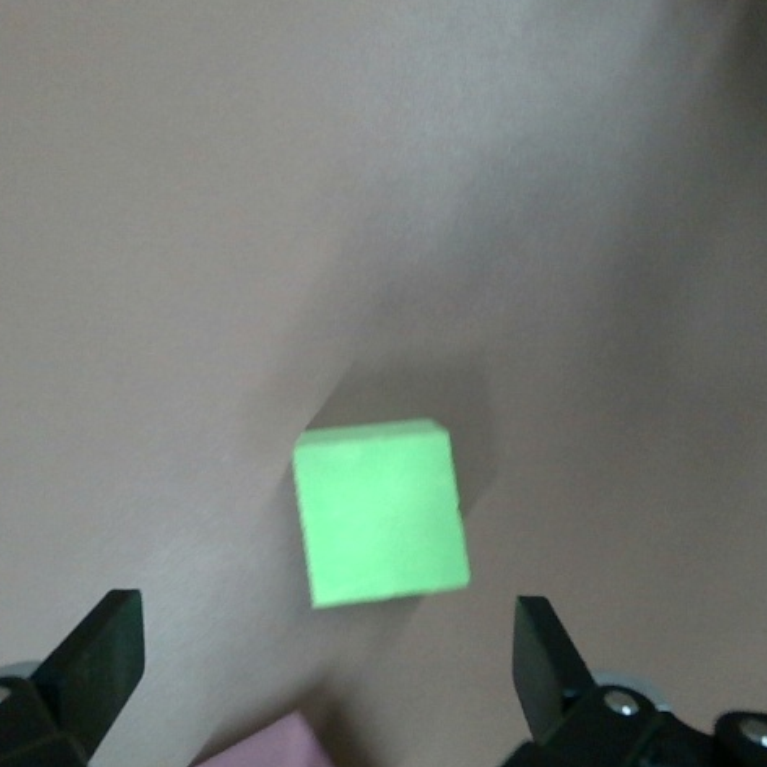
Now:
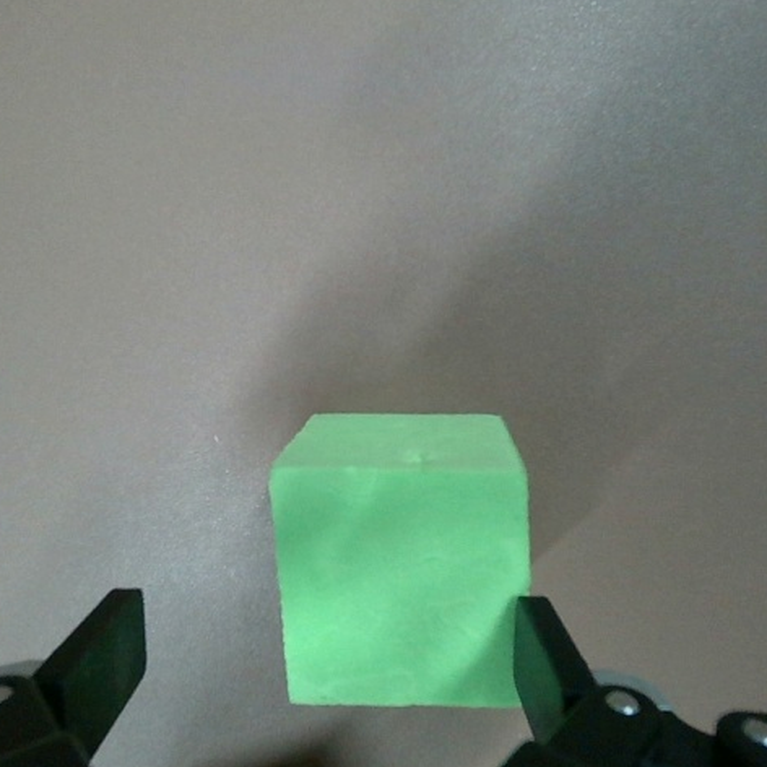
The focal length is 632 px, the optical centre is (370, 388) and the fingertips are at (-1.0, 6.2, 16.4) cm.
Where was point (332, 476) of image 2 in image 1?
[332, 450]
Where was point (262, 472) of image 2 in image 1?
[263, 478]
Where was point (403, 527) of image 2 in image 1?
[379, 476]
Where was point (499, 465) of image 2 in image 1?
[433, 435]
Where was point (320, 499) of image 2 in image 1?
[327, 464]
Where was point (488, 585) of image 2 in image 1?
[434, 507]
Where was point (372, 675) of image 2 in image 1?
[367, 578]
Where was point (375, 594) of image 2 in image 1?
[366, 521]
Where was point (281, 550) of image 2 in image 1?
[305, 497]
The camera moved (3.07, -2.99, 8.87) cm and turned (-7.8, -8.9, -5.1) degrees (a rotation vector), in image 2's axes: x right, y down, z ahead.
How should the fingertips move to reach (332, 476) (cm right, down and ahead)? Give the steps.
In image 1: (332, 450)
Lens distortion: small
Corrected for the turn = (332, 450) rotated by (7.8, 8.9, 5.1) degrees = (429, 365)
Parallax in y = 365 - 476 = -111 px
Pixels from centre = 365 - 388 = -23 px
Depth = (focal length × move down - pixels from centre × move ahead) / parallax = (632 × (-2.99) - (-23) × 8.87) / (-111) = (-1889.68 - (-204.01)) / (-111) = -1685.67 / (-111) = 15.2 cm
Right of the camera = (x - centre x) × depth / focal length = (332 - 370) × 15.2 / 632 = -0.9 cm
Down from the camera = (y - centre y) × depth / focal length = (476 - 388) × 15.2 / 632 = 2.1 cm
From the fingertips = (right, down, depth) - fingertips = (-0.9, 2.1, 15.2) - (-1.0, 6.2, 16.4) = (0.1, -4.1, -1.2) cm
Would closing now pinch that exact spot? no
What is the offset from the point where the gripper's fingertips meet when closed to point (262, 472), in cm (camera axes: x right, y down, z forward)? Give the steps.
In image 1: (263, 478)
Lens distortion: small
Corrected for the turn = (263, 478) rotated by (7.8, 8.9, 5.1) degrees = (359, 385)
Parallax in x = 359 - 262 = 97 px
Pixels from centre = 359 - 370 = -11 px
Depth = (focal length × move right - pixels from centre × move ahead) / parallax = (632 × 3.07 - (-11) × 8.87) / 97 = (1940.24 - (-97.57)) / 97 = 2037.81 / 97 = 21.0 cm
Right of the camera = (x - centre x) × depth / focal length = (262 - 370) × 21.0 / 632 = -3.6 cm
Down from the camera = (y - centre y) × depth / focal length = (472 - 388) × 21.0 / 632 = 2.8 cm
From the fingertips = (right, down, depth) - fingertips = (-3.6, 2.8, 21.0) - (-1.0, 6.2, 16.4) = (-2.6, -3.4, 4.6) cm
Would closing now pinch that exact spot? no
